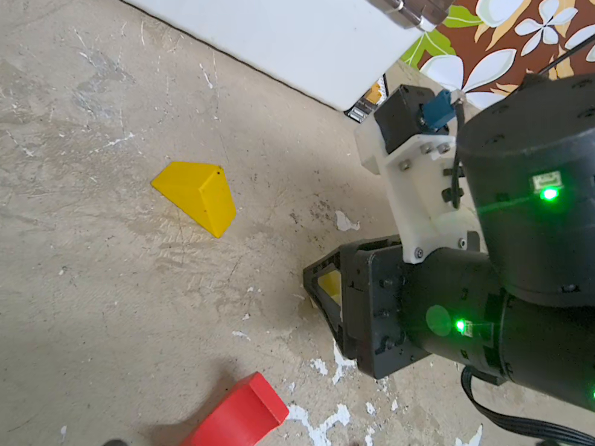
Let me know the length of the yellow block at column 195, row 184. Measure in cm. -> 6 centimeters
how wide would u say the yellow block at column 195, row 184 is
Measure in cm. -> 4 centimeters
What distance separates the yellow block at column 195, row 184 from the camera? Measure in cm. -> 27 centimeters
